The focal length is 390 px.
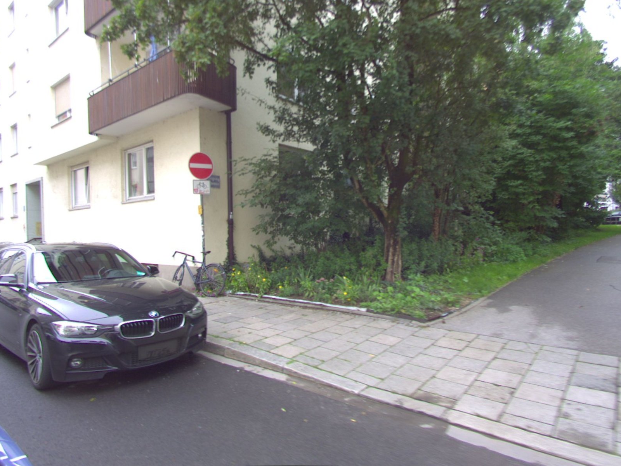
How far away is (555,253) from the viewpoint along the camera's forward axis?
1356 cm

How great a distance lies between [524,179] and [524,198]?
582mm

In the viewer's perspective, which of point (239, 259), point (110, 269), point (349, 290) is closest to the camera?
point (110, 269)

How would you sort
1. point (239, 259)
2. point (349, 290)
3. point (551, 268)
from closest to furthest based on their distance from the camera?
point (349, 290), point (239, 259), point (551, 268)

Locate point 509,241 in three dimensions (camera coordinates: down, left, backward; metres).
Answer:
(0.24, -6.04, -12.08)

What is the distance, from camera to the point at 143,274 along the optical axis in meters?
5.30

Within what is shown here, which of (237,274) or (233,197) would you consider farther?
(233,197)

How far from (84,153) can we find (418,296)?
1166 cm

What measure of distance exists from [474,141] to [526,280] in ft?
10.6

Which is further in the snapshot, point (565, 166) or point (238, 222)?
point (565, 166)

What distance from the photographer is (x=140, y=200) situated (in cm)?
1081

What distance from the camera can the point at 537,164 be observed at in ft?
40.6

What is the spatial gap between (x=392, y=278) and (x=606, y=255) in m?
10.0

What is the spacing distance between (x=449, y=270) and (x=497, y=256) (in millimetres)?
2802

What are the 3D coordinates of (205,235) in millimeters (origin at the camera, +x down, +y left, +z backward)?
(51, 2375, -8612)

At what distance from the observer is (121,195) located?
11236mm

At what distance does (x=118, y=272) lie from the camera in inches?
239

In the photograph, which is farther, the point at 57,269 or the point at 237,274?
the point at 237,274

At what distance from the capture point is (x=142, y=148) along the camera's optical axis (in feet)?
35.0

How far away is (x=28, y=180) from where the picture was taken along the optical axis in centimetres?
1646

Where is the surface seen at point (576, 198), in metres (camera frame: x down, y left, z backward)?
(-1.47, -11.65, -17.54)

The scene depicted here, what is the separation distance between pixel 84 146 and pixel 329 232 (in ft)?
27.5

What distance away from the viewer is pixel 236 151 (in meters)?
9.64
